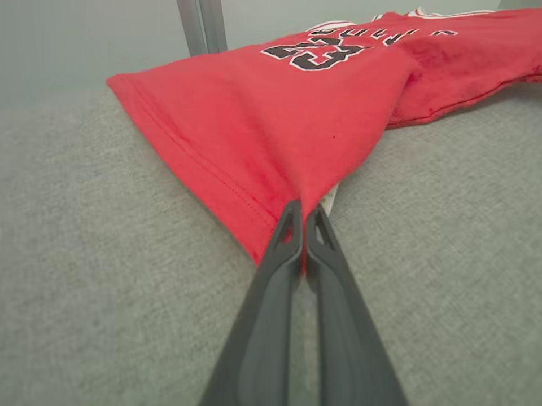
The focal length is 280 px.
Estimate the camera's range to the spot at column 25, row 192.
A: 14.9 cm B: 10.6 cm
A
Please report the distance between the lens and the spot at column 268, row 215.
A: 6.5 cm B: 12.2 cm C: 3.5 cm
B
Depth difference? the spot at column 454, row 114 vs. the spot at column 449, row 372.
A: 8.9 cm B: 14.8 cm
A
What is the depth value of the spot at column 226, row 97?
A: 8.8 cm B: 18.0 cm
B
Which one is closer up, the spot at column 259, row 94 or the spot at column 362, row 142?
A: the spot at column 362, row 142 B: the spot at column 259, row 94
A
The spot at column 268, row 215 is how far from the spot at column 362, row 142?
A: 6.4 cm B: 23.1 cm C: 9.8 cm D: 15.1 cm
A
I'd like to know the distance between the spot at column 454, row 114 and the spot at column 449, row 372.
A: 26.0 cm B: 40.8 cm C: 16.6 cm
C
